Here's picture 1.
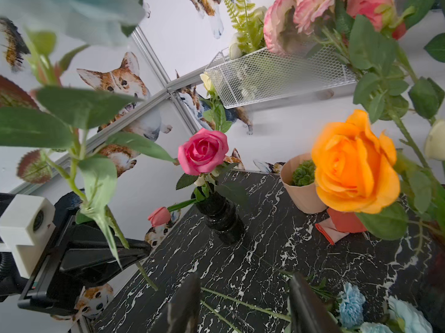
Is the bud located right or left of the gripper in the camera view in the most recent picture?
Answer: right
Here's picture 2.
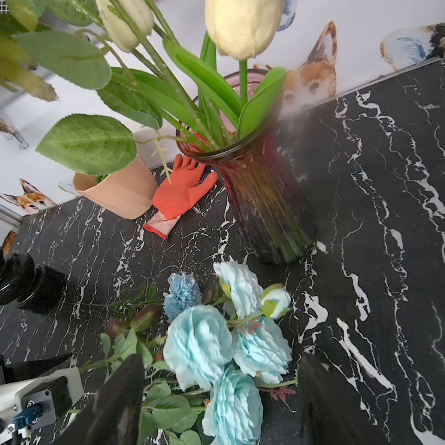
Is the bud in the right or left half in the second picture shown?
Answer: left
